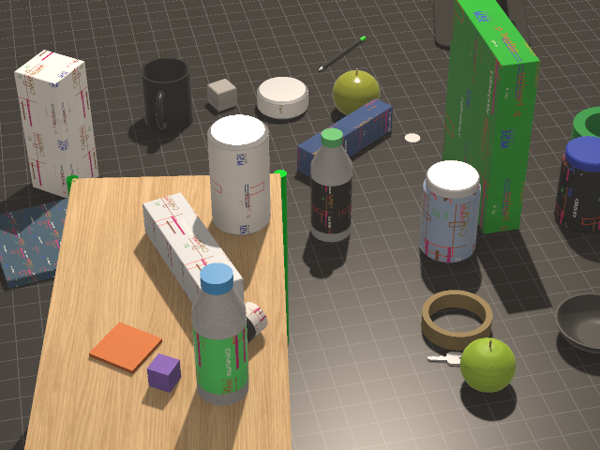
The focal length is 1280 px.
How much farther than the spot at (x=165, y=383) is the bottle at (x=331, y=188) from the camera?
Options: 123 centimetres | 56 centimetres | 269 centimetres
56 centimetres

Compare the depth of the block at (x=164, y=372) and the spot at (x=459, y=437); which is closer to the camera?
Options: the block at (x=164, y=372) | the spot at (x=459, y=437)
the block at (x=164, y=372)

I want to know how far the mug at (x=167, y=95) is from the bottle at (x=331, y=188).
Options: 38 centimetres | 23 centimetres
38 centimetres

